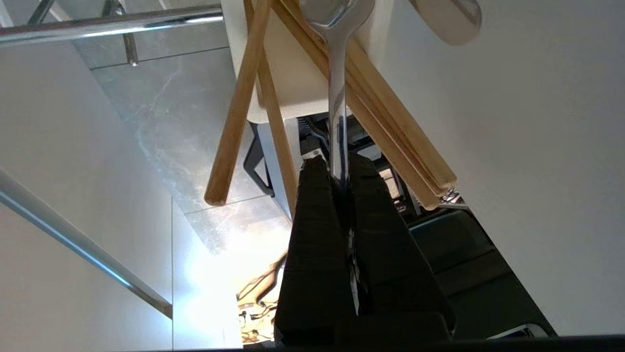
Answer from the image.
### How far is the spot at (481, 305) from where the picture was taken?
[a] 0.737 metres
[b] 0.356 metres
[b] 0.356 metres

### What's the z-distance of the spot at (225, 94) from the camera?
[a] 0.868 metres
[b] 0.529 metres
[a] 0.868 metres

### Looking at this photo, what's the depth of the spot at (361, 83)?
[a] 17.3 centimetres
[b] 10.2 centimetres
[a] 17.3 centimetres

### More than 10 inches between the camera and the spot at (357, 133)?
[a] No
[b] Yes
[b] Yes

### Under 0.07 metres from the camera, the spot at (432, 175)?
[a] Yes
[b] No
[b] No

